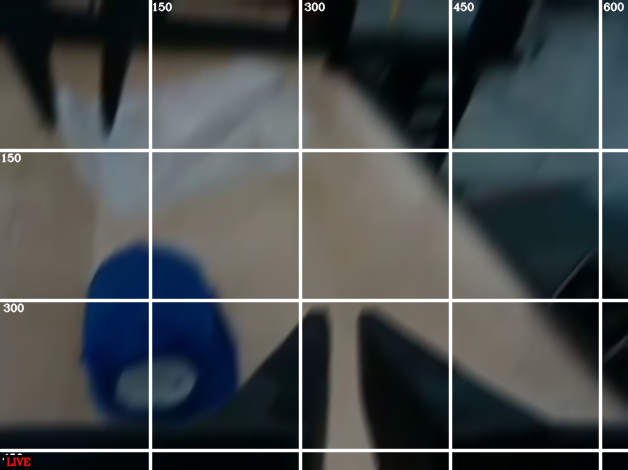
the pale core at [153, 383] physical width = 20 mm
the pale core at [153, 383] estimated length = 28 mm
